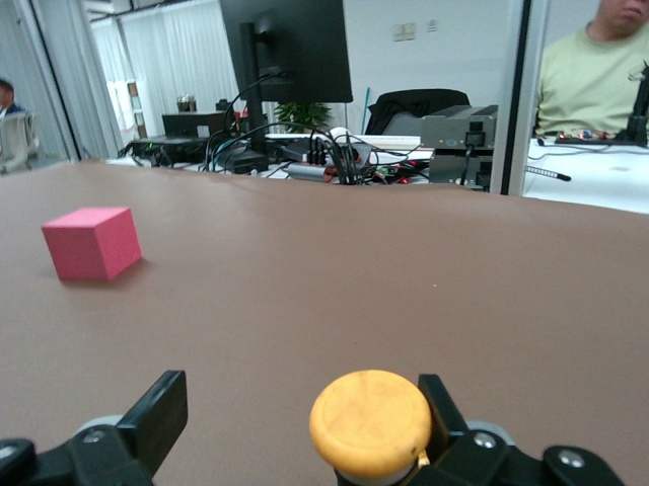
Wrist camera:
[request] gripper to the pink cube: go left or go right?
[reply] left
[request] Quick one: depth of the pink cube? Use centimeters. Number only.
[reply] 37.8
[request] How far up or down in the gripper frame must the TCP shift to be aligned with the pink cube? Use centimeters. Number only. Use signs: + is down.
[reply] -4.5
